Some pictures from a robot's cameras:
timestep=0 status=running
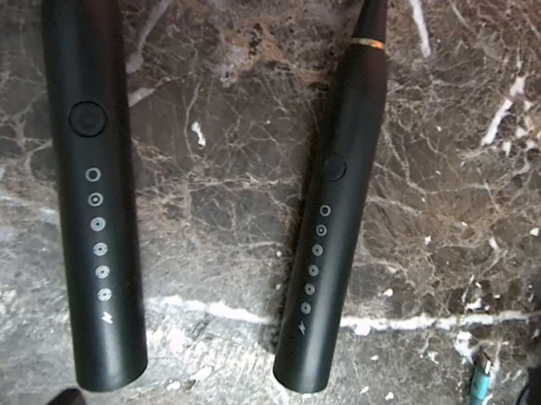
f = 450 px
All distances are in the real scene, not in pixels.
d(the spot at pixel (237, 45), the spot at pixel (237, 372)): 13.1 cm.
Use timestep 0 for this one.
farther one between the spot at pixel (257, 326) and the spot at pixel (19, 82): The spot at pixel (257, 326).
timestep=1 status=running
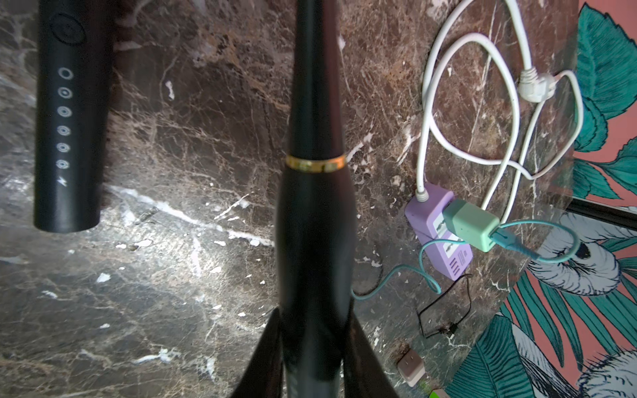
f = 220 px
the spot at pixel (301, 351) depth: 6.7 cm.
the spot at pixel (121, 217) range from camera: 14.1 cm.
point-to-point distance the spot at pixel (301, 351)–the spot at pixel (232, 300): 15.3 cm.
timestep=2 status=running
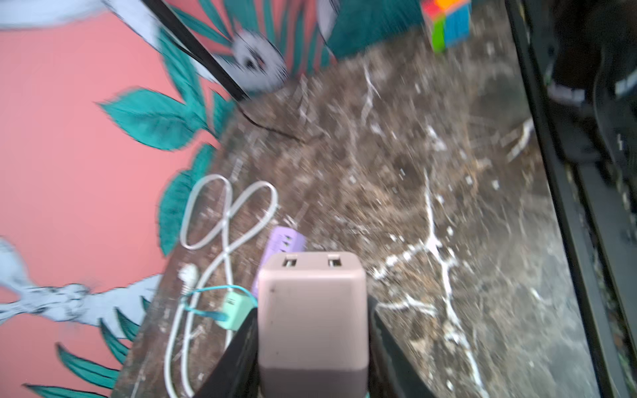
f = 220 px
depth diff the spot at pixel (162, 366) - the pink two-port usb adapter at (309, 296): 34.0 cm.
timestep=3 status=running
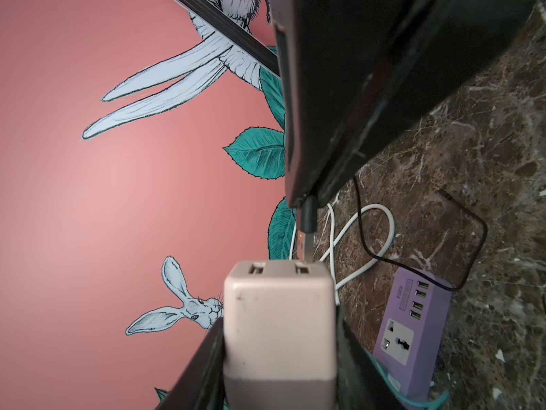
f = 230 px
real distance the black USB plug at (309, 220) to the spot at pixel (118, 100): 64.1 cm.
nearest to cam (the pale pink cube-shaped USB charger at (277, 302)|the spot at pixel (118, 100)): The pale pink cube-shaped USB charger at (277, 302).
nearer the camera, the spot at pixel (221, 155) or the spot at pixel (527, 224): The spot at pixel (527, 224).
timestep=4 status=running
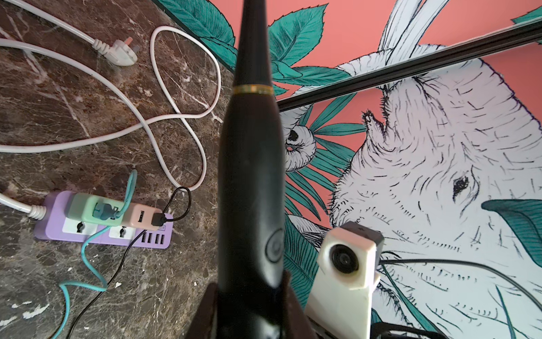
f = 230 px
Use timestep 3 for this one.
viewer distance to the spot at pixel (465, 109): 32.3 cm.
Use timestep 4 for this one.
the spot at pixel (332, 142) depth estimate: 77.0 cm.
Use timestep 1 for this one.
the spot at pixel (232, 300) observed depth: 19.7 cm.
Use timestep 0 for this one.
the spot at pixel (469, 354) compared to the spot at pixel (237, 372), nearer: The spot at pixel (237, 372).
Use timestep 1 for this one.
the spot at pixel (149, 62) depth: 12.5 cm.
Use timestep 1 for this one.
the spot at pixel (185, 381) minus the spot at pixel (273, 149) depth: 2.6 cm.
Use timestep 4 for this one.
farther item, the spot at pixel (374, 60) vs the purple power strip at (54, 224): The spot at pixel (374, 60).
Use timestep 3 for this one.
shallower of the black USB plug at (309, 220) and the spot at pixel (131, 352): The black USB plug at (309, 220).
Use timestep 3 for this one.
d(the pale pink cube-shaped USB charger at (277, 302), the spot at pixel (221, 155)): 59.3 cm.
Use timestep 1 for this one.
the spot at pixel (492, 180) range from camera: 36.0 cm.
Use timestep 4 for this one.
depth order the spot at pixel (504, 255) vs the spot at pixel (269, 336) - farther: The spot at pixel (504, 255).
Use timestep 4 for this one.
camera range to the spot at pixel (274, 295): 7.3 cm.
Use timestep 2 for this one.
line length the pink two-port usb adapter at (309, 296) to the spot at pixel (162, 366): 51.6 cm.
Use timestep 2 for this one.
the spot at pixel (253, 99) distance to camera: 71.2 cm.
